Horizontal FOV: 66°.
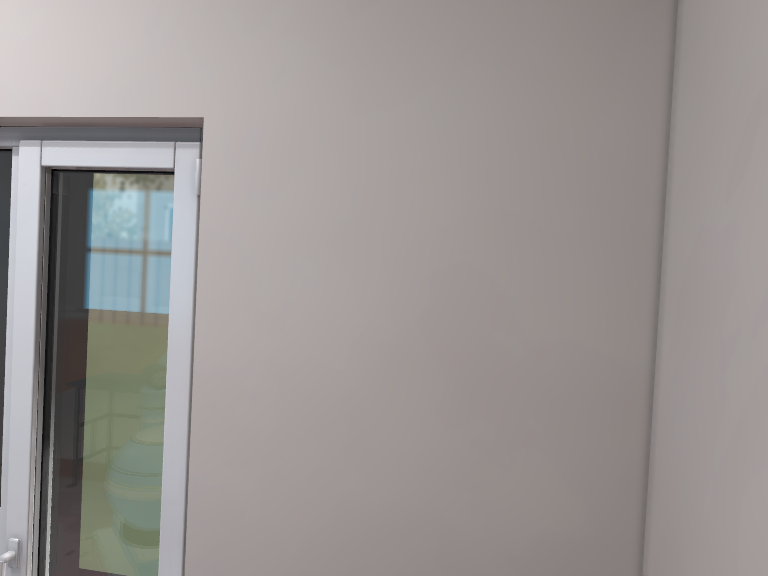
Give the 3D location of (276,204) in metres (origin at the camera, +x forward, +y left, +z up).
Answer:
(1.240, 0.224, 0.174)

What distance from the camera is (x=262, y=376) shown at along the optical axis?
125.2cm

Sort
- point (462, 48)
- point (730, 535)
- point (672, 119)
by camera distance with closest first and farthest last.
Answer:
point (730, 535), point (672, 119), point (462, 48)

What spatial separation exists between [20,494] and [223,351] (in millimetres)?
669

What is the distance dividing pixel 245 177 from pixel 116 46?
0.42 metres

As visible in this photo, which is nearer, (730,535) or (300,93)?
(730,535)

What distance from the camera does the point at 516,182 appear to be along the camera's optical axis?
115.0cm

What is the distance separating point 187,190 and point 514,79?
0.74 metres

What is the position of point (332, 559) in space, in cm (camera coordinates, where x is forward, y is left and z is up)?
(123.1, 10.6, -56.1)

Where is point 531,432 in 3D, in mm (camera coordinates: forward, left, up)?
(1153, -286, -280)

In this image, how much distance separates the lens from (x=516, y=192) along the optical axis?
1151 millimetres

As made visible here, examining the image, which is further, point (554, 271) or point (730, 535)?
point (554, 271)

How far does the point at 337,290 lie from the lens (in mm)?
1219

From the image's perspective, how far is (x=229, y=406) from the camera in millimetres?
1266

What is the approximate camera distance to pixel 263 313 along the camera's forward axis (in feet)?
4.10

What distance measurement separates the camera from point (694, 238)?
0.93 metres

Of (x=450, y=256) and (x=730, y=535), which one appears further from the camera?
(x=450, y=256)

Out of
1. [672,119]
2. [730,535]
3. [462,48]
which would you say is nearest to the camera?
[730,535]

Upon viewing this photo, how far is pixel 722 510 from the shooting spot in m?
0.77

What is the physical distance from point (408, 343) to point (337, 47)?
618mm

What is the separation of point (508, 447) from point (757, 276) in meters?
0.60

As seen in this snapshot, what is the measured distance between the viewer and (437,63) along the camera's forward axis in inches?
46.22

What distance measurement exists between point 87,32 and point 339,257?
760 millimetres
